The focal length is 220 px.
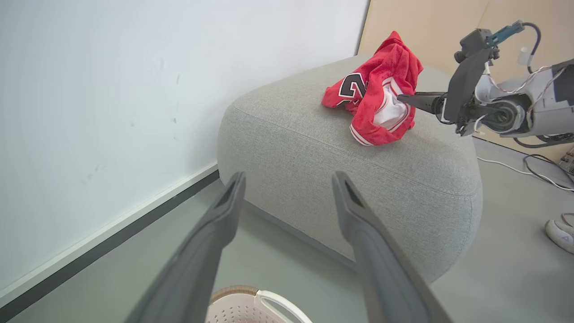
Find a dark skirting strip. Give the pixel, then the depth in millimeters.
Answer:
(90, 251), 442 millimeters

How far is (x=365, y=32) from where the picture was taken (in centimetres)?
119.9

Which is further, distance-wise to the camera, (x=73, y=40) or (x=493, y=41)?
(x=73, y=40)

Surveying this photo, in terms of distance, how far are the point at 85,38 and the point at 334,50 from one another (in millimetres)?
1049

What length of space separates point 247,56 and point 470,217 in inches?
25.42

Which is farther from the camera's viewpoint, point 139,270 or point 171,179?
point 171,179

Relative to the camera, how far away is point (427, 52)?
43.45 inches

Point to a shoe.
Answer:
(560, 233)

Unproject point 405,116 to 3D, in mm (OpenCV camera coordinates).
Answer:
(204, -97, 370)

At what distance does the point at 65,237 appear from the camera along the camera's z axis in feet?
1.285

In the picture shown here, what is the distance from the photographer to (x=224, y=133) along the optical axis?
0.474 meters

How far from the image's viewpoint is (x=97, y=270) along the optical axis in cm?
44.8

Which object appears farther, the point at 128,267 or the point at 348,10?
the point at 348,10

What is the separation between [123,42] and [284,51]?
1.702 ft

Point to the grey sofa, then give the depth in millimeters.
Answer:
[403, 179], 345 millimeters

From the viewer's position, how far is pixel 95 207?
423 mm

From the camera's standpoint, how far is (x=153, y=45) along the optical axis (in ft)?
1.311

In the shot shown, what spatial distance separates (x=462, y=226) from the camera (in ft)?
1.094

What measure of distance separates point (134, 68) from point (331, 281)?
0.615 metres

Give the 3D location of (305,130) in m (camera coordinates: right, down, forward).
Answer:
(0.031, -0.079, 0.405)
